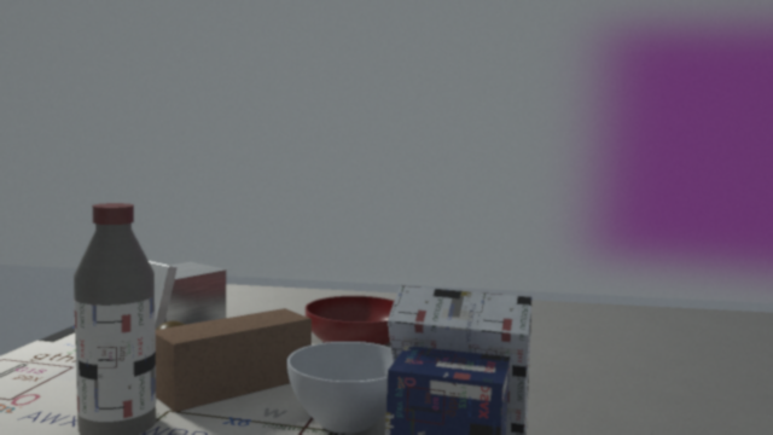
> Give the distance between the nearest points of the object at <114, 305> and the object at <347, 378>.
0.10 m
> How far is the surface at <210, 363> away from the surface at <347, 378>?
0.12 m
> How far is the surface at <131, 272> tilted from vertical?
25°
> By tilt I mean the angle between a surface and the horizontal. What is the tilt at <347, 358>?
75°
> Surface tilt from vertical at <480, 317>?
63°
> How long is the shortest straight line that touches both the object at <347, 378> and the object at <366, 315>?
0.12 m
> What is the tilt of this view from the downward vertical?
82°
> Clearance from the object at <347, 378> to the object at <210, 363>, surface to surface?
0.05 m
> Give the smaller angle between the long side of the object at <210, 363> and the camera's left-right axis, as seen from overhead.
40°
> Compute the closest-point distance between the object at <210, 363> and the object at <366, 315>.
0.06 m
